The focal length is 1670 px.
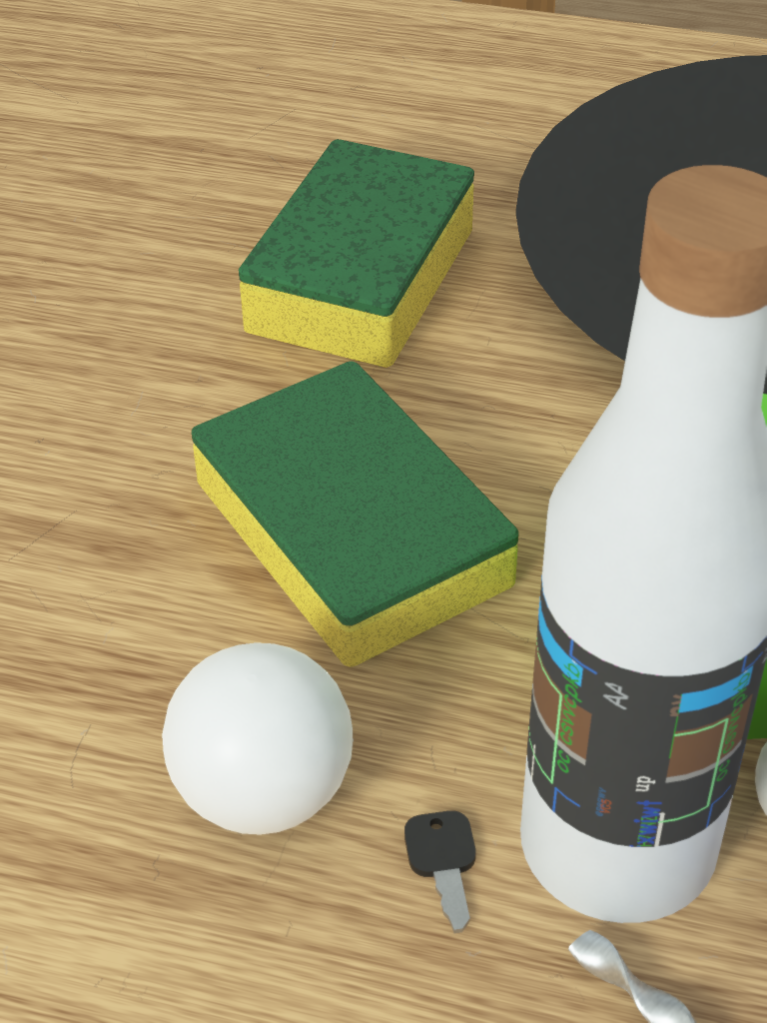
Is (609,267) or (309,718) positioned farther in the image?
(609,267)

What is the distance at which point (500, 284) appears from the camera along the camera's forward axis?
0.697 metres

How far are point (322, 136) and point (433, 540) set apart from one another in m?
0.289

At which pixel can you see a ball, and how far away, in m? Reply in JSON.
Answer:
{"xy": [258, 738], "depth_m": 0.472}

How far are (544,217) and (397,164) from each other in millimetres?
66

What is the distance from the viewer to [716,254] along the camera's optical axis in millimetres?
333

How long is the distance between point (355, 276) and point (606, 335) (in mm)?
100

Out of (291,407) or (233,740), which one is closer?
(233,740)

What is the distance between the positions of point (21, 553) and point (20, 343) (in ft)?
0.384

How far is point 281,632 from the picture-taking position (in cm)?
56.6

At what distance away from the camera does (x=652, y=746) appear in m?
0.426

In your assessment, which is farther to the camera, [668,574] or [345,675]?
[345,675]

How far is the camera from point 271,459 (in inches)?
23.04

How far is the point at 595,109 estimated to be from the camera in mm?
760

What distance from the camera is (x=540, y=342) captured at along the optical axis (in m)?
0.671

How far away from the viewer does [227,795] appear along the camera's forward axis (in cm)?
47.7

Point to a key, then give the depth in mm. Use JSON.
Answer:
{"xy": [442, 858], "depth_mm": 500}

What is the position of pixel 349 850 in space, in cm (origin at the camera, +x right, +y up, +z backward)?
(-1.0, -10.3, -50.6)

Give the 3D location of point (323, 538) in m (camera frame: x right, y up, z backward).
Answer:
(-0.020, -0.009, -0.558)
